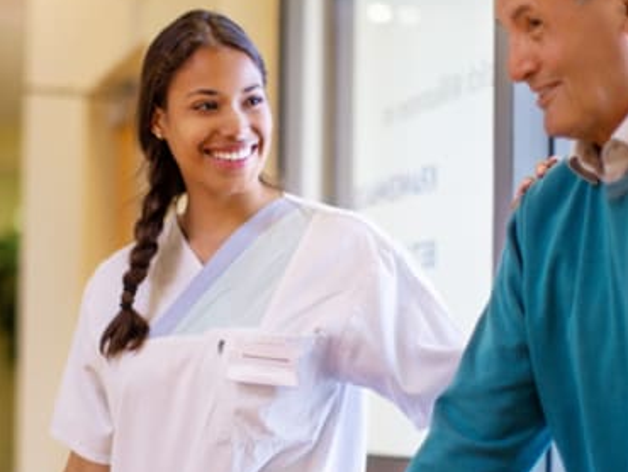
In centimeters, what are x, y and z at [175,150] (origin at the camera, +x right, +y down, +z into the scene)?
(-18, -11, 208)

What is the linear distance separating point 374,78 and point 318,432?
123 cm

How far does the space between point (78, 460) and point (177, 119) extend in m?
0.50

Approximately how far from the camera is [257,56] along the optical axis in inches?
82.8

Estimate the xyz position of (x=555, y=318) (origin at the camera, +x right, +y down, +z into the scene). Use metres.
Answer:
(0.22, 0.08, 1.47)

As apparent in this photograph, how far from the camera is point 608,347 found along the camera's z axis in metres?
1.37

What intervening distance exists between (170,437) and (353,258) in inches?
12.8

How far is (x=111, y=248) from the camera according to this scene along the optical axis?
4.86 metres

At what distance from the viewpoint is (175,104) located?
2077 mm

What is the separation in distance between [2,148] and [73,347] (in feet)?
37.8

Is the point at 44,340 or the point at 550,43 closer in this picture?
the point at 550,43

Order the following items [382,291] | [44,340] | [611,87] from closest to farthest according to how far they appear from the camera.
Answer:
1. [611,87]
2. [382,291]
3. [44,340]

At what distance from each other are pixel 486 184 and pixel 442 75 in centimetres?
30

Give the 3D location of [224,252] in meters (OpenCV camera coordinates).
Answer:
(-0.12, 0.02, 2.07)

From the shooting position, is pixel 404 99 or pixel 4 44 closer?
pixel 404 99

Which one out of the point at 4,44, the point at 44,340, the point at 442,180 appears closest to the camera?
the point at 442,180

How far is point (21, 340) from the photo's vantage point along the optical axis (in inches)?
208

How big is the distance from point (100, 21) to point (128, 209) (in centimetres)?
52

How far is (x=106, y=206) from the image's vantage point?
15.7ft

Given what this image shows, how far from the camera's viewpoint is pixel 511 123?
2.22 m

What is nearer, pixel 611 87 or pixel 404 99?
pixel 611 87

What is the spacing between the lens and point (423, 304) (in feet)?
6.56

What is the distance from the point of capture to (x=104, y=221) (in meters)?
4.79
